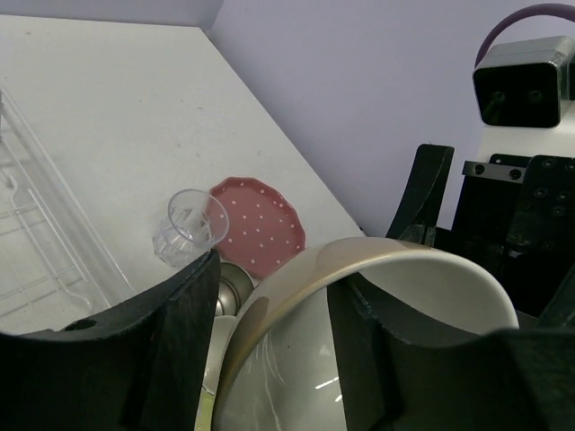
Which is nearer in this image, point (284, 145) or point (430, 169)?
point (430, 169)

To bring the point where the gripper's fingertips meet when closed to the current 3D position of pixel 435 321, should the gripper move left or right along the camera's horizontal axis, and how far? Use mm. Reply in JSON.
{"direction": "right", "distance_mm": 39}

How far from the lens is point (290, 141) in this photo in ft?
2.906

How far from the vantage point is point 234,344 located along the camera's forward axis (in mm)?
121

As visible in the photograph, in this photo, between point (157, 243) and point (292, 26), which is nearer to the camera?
point (157, 243)

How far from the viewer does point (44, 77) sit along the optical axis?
0.526 meters

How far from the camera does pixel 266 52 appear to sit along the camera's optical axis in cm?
83.6

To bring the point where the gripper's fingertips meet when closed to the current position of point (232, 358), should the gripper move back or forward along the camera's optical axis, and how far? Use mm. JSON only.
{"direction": "back", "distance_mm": 33}

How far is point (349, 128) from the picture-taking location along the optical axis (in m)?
0.793

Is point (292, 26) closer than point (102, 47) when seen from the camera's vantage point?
No

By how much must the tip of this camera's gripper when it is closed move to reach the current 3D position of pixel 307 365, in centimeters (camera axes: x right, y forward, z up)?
(1.7, 2.5, -5.6)

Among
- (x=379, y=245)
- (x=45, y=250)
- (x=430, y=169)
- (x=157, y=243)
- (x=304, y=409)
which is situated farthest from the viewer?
(x=157, y=243)

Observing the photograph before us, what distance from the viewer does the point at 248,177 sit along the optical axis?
647 mm

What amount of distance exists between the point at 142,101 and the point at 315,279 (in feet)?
2.006

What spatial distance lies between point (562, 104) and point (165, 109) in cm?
60.3

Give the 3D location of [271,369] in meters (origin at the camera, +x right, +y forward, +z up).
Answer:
(-0.007, 0.167, -0.073)

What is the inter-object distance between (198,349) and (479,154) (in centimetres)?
19.9

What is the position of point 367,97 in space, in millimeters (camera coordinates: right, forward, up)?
(174, 746, 256)

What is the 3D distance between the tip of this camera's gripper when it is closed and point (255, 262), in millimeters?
430

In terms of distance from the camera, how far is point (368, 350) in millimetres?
68

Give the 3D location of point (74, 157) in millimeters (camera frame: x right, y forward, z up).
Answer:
(-298, 490, 85)

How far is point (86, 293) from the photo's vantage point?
1.352 ft

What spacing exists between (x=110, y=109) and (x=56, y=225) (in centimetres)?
23.1

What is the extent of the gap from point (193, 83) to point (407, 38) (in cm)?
43.3

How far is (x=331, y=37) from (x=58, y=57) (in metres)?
0.511

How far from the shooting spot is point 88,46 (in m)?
0.610

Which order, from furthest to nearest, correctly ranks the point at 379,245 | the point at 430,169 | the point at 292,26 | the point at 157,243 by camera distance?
the point at 292,26 → the point at 157,243 → the point at 430,169 → the point at 379,245
